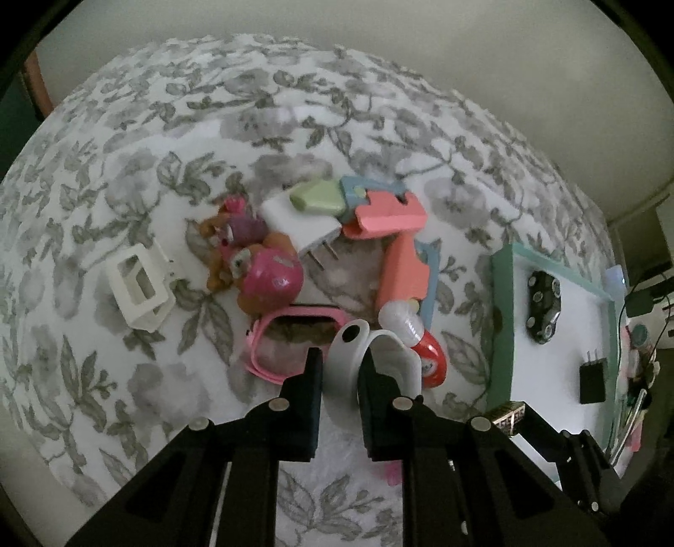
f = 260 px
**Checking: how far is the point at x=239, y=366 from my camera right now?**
Looks like 15.1 centimeters.

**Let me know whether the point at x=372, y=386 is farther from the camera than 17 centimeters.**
No.

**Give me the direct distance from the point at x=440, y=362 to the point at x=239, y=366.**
That's roughly 12.6 centimeters.

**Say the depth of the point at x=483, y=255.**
The point at x=483, y=255 sits about 21.2 centimeters away.

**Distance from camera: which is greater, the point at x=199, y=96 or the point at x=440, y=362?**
That would be the point at x=199, y=96.

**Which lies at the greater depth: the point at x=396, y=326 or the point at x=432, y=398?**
The point at x=432, y=398 is further.

